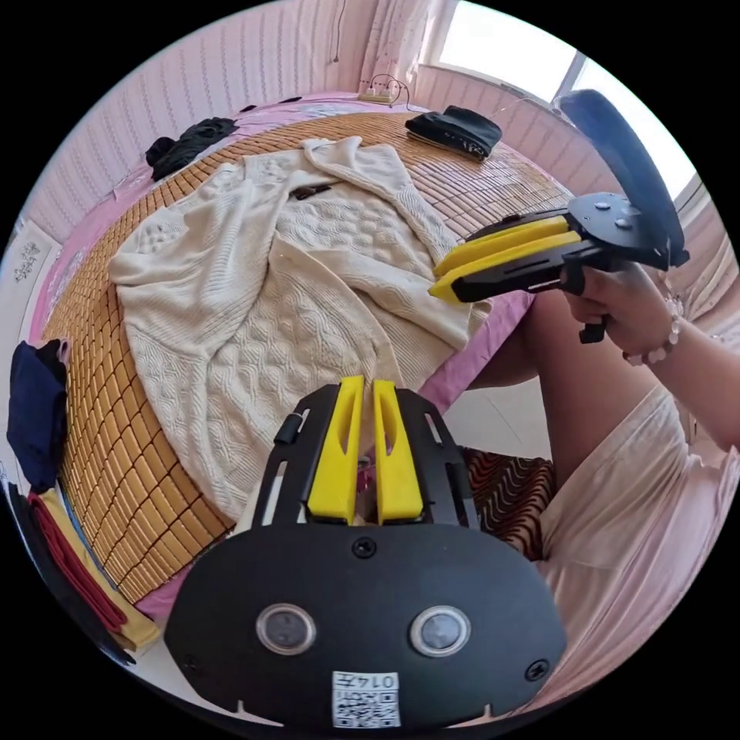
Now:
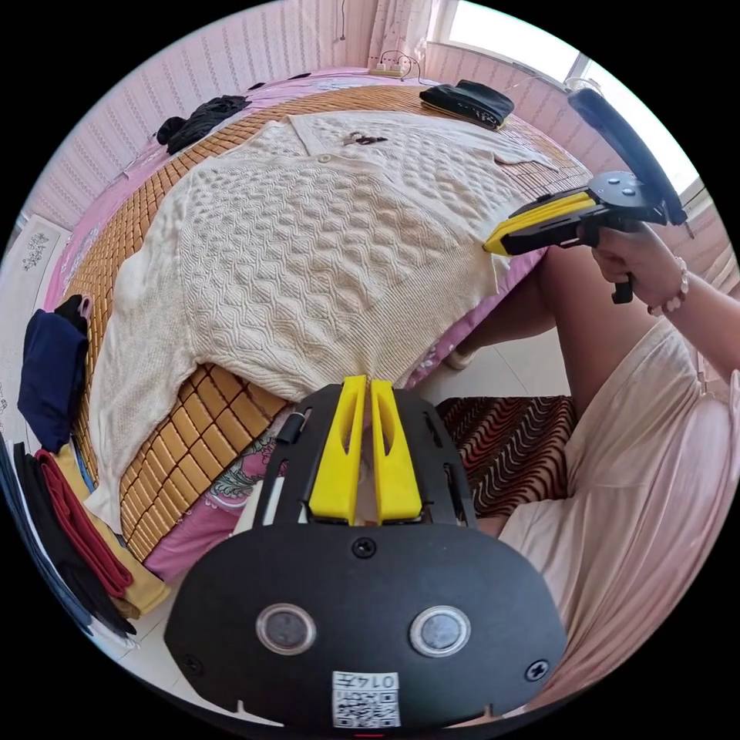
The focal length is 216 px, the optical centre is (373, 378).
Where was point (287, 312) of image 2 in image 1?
[254, 409]
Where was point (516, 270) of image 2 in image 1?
[497, 329]
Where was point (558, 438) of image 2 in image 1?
[533, 507]
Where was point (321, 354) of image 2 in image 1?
hidden
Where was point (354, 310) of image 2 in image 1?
hidden
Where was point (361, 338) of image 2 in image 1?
hidden
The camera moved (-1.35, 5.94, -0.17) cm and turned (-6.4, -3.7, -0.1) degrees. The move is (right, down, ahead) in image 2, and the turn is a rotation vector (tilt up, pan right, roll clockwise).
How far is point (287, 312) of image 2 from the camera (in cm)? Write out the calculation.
Match in image 1: (254, 409)
Lens distortion: too large to triangulate
Estimated depth ≈ 16.3 cm
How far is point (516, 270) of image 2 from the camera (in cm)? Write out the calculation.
Match in image 1: (497, 329)
Lens distortion: too large to triangulate
Estimated depth ≈ 22.4 cm
